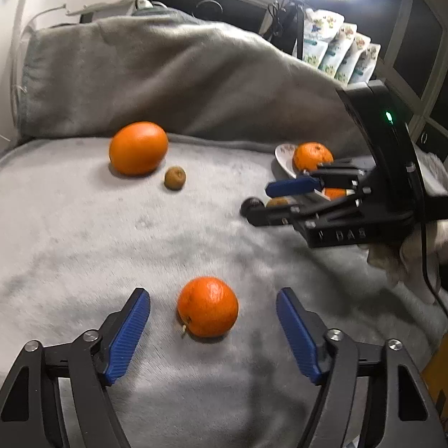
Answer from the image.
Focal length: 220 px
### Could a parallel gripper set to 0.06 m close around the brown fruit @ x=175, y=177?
yep

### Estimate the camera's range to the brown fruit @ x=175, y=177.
roughly 0.237 m

